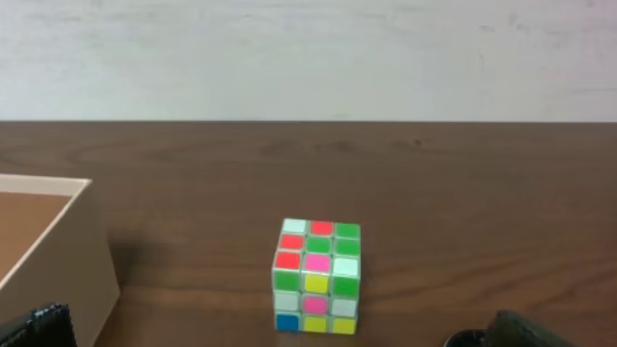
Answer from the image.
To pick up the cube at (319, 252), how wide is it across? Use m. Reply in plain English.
The width across the cube at (319, 252) works out to 0.053 m.
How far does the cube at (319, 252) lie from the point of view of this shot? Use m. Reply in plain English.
From the viewpoint of this photo, the cube at (319, 252) is 0.286 m away.
